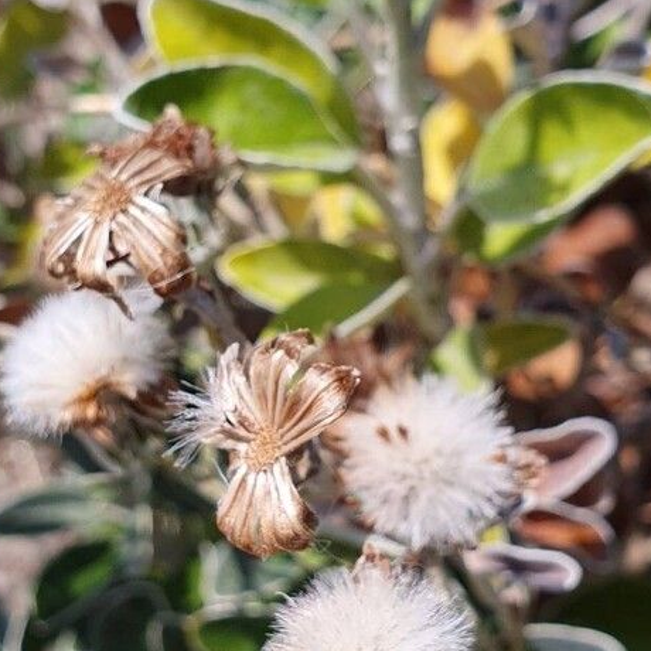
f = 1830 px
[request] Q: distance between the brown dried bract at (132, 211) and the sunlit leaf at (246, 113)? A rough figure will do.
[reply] About 36 mm.
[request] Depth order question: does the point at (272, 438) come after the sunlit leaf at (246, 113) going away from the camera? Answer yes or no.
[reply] no
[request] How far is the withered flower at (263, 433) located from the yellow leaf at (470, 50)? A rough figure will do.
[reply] My estimate is 97 mm.
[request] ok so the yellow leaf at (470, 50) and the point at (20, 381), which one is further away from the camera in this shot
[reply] The yellow leaf at (470, 50), by depth.
